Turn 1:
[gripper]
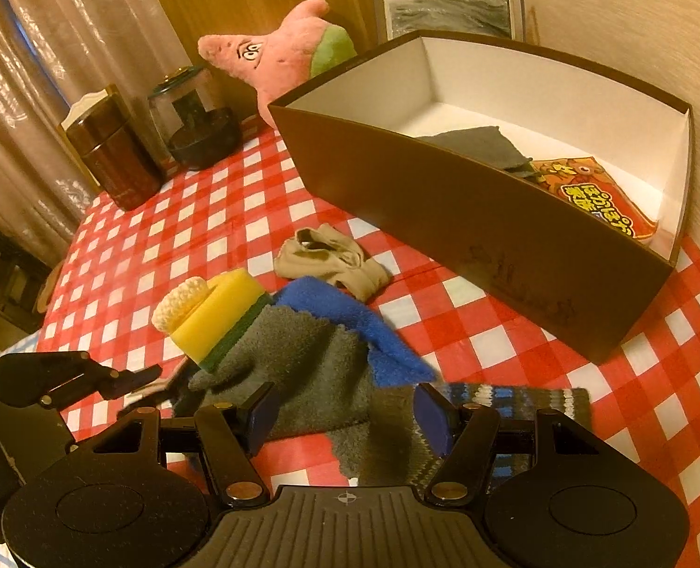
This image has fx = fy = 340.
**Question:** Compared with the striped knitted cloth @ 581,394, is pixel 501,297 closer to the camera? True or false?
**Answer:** false

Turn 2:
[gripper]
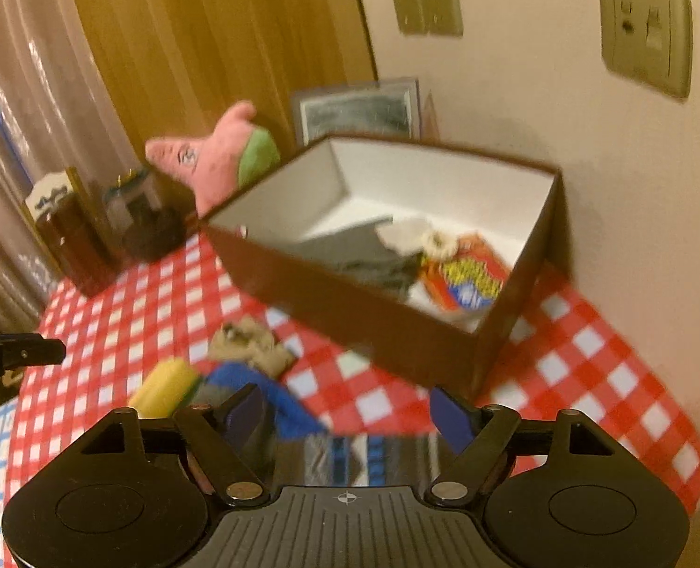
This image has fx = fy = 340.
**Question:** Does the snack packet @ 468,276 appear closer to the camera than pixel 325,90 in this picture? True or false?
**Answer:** true

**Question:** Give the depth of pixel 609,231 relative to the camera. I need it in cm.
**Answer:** 26.8

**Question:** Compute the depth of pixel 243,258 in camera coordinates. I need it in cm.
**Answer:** 35.7

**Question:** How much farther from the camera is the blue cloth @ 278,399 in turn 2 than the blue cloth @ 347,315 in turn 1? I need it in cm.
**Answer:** 5.8

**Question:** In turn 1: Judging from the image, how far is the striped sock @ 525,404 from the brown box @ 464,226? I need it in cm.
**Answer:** 11.8

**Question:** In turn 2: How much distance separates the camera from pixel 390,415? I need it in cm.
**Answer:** 28.6

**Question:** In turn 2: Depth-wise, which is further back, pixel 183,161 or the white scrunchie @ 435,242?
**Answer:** pixel 183,161

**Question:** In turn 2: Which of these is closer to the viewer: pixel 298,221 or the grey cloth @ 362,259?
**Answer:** grey cloth @ 362,259

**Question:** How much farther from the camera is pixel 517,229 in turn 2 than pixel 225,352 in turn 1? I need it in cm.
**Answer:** 17.6

